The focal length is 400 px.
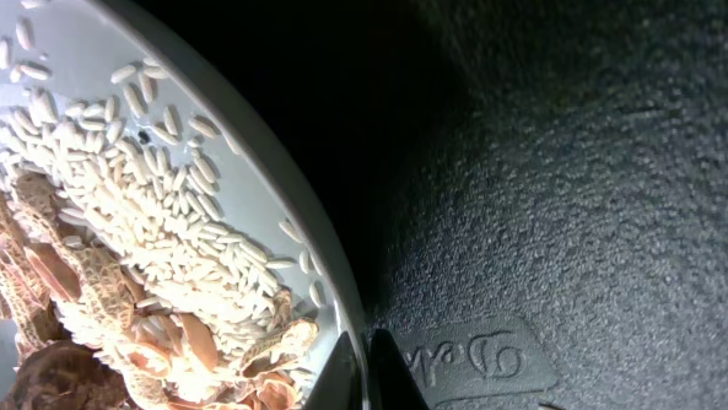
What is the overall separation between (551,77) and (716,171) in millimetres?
30

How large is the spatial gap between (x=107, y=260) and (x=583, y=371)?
0.12 metres

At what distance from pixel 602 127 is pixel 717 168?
0.02m

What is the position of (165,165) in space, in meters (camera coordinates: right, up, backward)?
(-0.043, 0.009, -0.086)

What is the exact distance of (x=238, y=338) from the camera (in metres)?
0.10

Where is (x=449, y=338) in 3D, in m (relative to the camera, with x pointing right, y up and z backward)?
(0.021, -0.032, -0.096)

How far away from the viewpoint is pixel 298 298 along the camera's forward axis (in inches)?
3.67

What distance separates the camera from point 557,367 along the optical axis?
0.296 ft

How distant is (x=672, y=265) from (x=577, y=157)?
2.8 centimetres

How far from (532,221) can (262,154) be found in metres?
0.05

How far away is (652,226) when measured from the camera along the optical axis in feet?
0.22

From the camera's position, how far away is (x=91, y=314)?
0.336 feet

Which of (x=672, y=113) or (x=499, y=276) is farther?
(x=499, y=276)

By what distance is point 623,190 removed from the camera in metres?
0.07

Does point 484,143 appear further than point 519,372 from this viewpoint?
No

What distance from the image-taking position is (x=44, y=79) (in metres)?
0.09

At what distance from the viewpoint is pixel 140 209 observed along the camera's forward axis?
92mm

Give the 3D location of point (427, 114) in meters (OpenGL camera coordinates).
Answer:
(0.011, 0.016, -0.072)

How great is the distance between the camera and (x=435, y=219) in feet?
0.27

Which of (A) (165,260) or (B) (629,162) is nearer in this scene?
(B) (629,162)

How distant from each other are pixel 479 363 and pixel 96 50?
109mm
